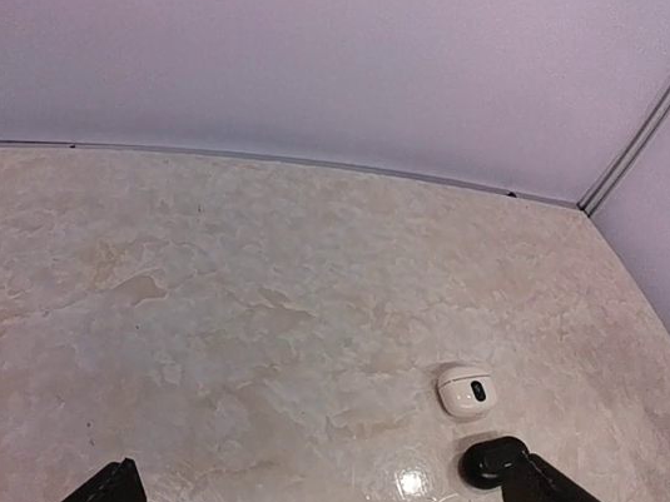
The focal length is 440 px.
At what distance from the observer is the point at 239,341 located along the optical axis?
0.328 m

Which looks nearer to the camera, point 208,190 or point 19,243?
point 19,243

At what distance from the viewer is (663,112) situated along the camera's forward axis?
0.657 meters

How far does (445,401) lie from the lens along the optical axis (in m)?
0.341

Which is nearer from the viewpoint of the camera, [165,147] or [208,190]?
[208,190]

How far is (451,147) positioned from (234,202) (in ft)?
1.143

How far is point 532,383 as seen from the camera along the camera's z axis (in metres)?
0.404

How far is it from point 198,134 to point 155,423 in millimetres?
352

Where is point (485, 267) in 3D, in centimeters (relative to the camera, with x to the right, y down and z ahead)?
(18.2, 1.9, 51.4)

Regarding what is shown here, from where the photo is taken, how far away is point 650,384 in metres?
0.480

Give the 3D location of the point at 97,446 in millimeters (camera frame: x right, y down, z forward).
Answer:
(-150, 123, 232)

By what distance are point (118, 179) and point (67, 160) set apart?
6.6 cm

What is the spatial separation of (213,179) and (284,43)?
16.9 centimetres

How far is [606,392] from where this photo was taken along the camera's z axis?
0.437 m

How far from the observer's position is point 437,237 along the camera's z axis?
52.0cm

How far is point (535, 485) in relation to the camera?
0.273ft

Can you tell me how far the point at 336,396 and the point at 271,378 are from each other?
0.051 meters

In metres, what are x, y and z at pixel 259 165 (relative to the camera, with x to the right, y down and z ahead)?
(-0.085, -0.098, 0.496)

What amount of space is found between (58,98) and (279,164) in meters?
0.271

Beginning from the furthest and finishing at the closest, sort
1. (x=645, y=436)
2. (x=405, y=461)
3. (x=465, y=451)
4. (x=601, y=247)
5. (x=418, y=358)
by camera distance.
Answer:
(x=601, y=247), (x=645, y=436), (x=418, y=358), (x=465, y=451), (x=405, y=461)

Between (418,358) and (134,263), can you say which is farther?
(418,358)

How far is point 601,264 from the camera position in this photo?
2.156ft

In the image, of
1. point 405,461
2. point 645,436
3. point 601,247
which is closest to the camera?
point 405,461
